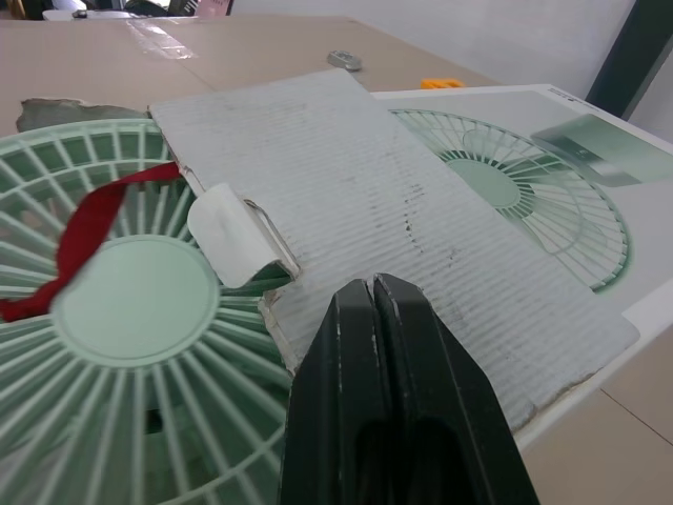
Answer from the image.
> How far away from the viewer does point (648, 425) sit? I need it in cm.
Somewhere near 18.3 cm.
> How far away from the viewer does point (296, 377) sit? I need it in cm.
Somewhere near 7.2 cm.
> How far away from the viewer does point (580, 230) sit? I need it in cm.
Somewhere near 14.2 cm.
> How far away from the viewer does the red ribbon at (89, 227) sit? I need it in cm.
Somewhere near 11.2 cm.
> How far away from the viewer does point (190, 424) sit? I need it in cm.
Somewhere near 9.0 cm.
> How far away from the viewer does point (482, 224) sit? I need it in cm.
Somewhere near 13.0 cm.
